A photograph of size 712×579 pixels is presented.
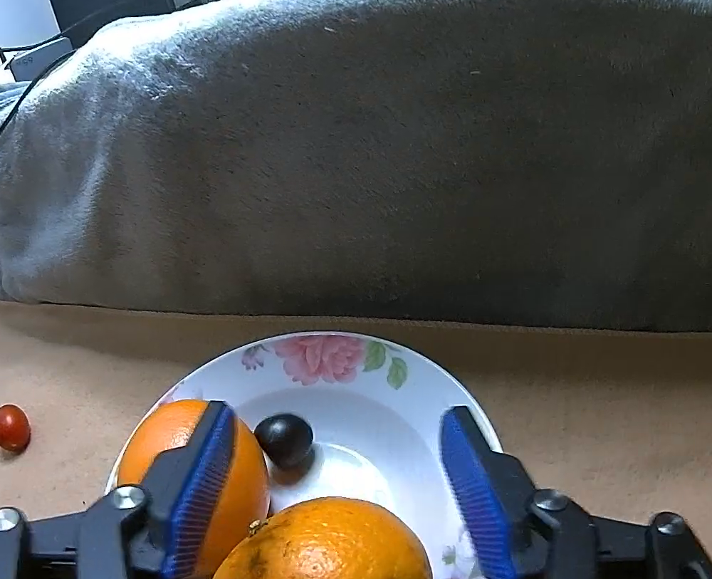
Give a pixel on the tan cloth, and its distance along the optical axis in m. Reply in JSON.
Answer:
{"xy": [651, 422], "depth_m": 0.167}

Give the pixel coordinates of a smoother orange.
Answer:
(154, 441)

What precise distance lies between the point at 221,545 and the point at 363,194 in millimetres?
154

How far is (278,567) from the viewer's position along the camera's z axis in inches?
3.99

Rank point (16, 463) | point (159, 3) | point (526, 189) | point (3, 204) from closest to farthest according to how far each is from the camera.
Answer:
1. point (526, 189)
2. point (16, 463)
3. point (3, 204)
4. point (159, 3)

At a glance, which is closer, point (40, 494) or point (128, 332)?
point (40, 494)

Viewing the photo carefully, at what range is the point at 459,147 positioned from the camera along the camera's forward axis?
0.164 m

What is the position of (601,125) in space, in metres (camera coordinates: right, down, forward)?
(0.094, -0.063, 0.141)

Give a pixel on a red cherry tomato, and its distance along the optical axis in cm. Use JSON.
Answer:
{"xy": [10, 427], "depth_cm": 22.1}

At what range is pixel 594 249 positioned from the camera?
0.177m

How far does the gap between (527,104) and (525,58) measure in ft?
0.059

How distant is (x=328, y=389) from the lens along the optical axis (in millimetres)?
211

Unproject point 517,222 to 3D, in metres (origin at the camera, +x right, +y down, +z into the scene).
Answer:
(0.070, -0.029, 0.180)

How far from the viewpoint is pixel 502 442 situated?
0.182 metres

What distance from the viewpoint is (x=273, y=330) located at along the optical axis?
24.6 centimetres

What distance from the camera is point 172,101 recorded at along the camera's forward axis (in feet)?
0.563

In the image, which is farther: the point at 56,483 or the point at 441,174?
the point at 56,483

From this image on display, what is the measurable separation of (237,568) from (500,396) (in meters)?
0.141

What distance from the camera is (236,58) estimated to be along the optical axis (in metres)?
0.158

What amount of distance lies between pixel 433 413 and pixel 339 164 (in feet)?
0.374
